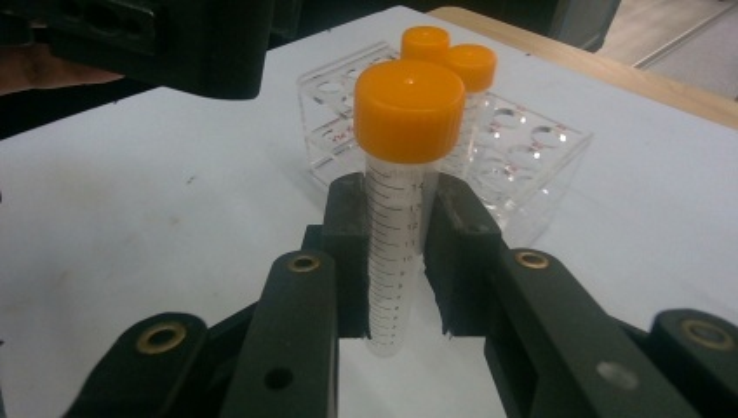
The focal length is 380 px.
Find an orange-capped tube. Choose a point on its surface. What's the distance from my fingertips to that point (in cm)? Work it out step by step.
Where the fingertips would meet: pixel (398, 231), depth ~ 11.2 cm
Orange-capped tube: pixel (427, 39), depth ~ 15.9 cm
Forward = object depth - fingertip depth = 15.9 - 11.2 = 4.7 cm
Right of the fingertips ~ 1.6 cm
Down from the fingertips ~ -7.8 cm
Straight-line distance = sqrt(forward**2 + right**2 + down**2) = sqrt(4.7**2 + 1.6**2 + (-7.8)**2) = 9.2 cm
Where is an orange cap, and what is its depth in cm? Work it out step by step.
Position in the image: (408, 94)
Edges: (356, 108), (462, 114)
Span in the image = sqrt((462 - 356)**2 + (114 - 108)**2) = 106 px
True span ~ 1.8 cm
Distance from the camera = focal length * true span / span in the image = 380 * 1.8 / 106 = 6.5 cm
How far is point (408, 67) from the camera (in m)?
0.067
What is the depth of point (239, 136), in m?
0.317
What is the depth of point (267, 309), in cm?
5.9
